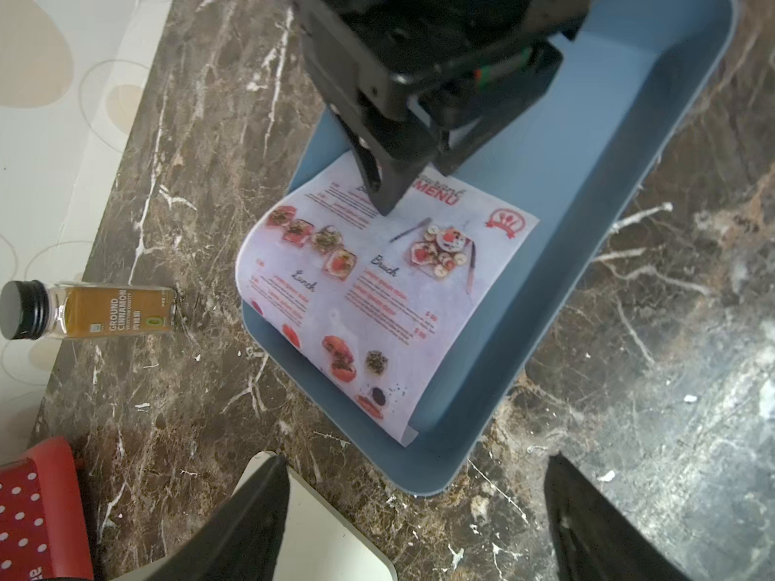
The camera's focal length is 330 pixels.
Would shifting the bottle at x=67, y=309 a little to the right in the picture bring it closer to the menu there? Format: JSON -> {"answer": "yes"}
The bottle at x=67, y=309 would vanish from the frame earliest under a pan in which direction, right or left? Format: JSON -> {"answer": "right"}
If the camera may only move in a straight line, which of the bottle at x=67, y=309 or the menu is the shorter trip to bump? Format: JSON -> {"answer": "the menu"}
If a portrait-mode effect kept the foreground crisp and blurred the background, which of the menu or the bottle at x=67, y=309 would end up sharper? Format: JSON -> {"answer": "the menu"}
